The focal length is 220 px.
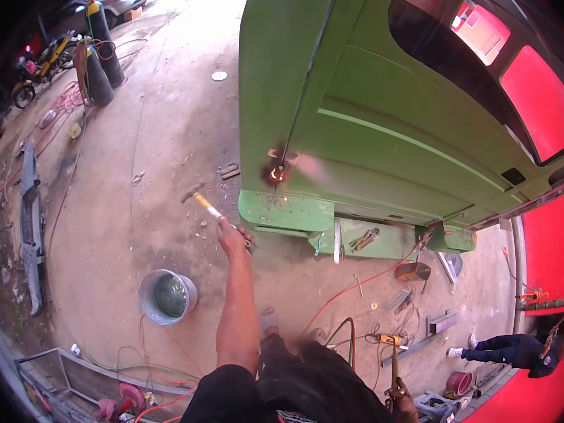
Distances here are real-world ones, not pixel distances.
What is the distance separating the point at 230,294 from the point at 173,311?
3.244ft

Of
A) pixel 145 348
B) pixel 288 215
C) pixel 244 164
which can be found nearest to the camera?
pixel 244 164

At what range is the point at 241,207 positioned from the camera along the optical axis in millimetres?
832

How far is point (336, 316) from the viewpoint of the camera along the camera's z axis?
1329mm

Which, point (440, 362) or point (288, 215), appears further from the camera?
point (440, 362)

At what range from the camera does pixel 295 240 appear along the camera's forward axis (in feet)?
4.720

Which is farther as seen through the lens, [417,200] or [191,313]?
[191,313]

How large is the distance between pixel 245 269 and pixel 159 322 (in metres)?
0.866

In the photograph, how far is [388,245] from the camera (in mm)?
1126

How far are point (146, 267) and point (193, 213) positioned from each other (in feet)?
1.727

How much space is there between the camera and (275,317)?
1.289 m

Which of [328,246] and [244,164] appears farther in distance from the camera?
[328,246]

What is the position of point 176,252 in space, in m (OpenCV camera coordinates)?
(-0.721, 0.270, 1.330)

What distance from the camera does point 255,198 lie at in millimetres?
843

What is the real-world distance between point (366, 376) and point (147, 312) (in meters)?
1.584

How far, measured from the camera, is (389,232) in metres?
1.156

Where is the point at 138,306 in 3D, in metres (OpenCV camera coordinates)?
(-1.012, 0.646, 1.148)

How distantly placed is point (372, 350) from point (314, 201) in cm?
129.1

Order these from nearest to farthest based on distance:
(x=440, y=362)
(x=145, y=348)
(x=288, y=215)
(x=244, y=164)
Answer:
(x=244, y=164) → (x=288, y=215) → (x=145, y=348) → (x=440, y=362)

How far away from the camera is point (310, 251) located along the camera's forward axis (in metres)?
1.485

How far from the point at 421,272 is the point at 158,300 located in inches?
70.56

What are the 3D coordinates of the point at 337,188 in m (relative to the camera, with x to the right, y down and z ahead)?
(0.198, -0.085, 0.758)

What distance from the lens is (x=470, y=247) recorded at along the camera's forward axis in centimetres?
92.7
